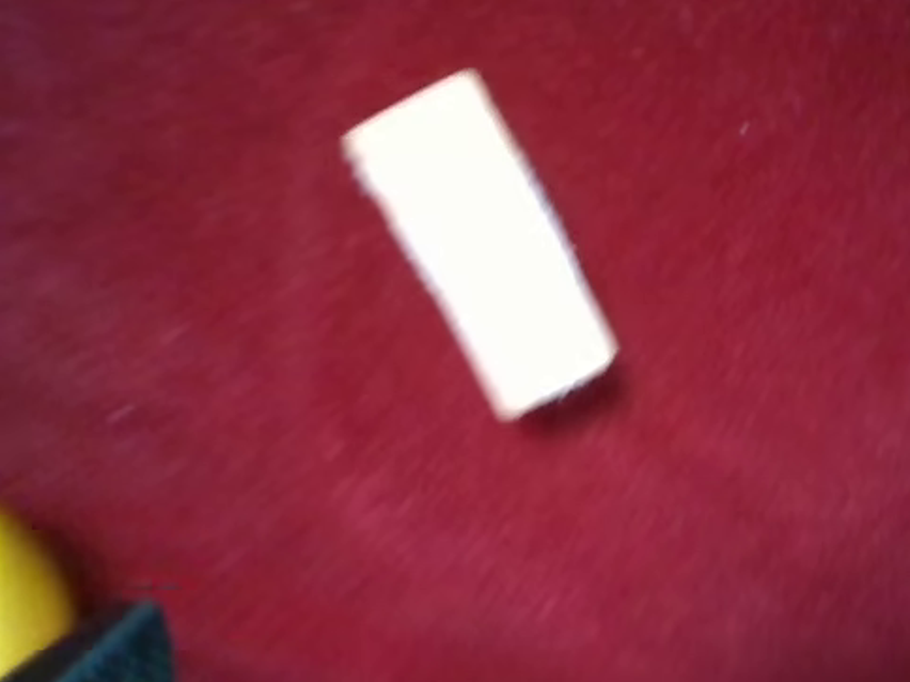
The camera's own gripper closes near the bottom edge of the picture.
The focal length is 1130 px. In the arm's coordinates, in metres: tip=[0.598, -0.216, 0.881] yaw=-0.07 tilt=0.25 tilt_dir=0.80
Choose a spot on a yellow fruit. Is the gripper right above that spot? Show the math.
Yellow fruit: pixel (23, 609)
Spot straight below the gripper: (482, 389)
Gap right in the picture ≈ -0.094 m
Gap up in the picture ≈ -0.033 m
Picture right, in the arm's axes = (cos(yaw), sin(yaw)) = (cos(-0.07), sin(-0.07)) = (0.998, -0.070)
Picture up, in the arm's axes = (-sin(yaw), cos(yaw)) = (0.070, 0.998)
Move = gap right × picture right + gap up × picture up = -0.094 × (0.998, -0.070) + (-0.033) × (0.070, 0.998) = (-0.096, -0.026) m
Target = tip + move = (0.598, -0.216) + (-0.096, -0.026) = (0.502, -0.242) m
Distance to move = √((-0.096)² + (-0.026)²) = 0.099 m
Lined up (within 0.02 m)? 0.099 ≥ 0.02, so no
